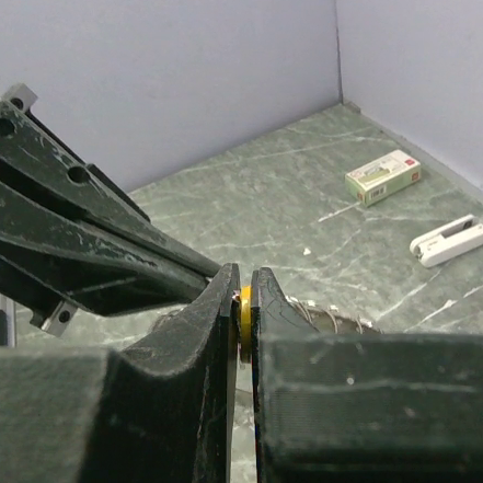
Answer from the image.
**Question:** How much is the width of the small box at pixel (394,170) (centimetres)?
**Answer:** Approx. 6.1 centimetres.

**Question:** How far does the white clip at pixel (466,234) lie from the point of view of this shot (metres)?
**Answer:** Approx. 0.582 metres.

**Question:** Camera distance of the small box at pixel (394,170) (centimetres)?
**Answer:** Approx. 68.7 centimetres.

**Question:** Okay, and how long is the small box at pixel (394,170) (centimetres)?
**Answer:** Approx. 11.7 centimetres.

